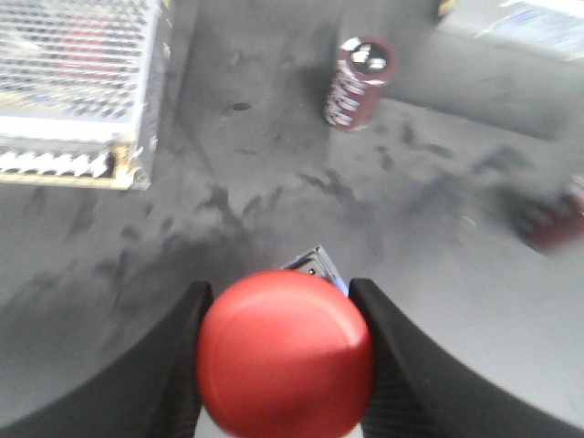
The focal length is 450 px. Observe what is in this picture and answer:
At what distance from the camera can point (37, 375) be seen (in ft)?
0.724

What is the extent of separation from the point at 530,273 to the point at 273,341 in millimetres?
213

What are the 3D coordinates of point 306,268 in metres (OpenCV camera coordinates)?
(0.011, 0.033, 0.213)

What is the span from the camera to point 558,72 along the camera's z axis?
0.999 feet

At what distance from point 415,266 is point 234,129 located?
13.3cm

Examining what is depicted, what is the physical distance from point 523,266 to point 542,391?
6.5 cm

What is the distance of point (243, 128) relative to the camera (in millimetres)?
276

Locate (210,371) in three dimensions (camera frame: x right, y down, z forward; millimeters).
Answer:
(-15, 36, 94)

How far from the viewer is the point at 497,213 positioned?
26.5cm

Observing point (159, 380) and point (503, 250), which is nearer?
point (159, 380)

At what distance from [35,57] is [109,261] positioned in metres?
0.114

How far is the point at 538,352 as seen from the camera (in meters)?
0.239

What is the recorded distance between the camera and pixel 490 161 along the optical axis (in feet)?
0.910

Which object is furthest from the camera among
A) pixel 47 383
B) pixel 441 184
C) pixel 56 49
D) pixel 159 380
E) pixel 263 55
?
pixel 263 55

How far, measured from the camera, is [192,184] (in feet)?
0.855

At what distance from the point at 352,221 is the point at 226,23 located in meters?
0.158

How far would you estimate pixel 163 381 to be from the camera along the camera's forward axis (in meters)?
0.074

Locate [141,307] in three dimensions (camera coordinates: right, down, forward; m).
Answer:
(-0.073, 0.056, 0.235)

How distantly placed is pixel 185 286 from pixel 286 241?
0.060 m

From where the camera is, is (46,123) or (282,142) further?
(282,142)

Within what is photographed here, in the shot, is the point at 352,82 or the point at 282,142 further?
the point at 282,142

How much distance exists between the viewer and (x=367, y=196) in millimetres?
264

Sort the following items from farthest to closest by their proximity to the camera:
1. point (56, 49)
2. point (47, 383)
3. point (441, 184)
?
point (441, 184) → point (56, 49) → point (47, 383)
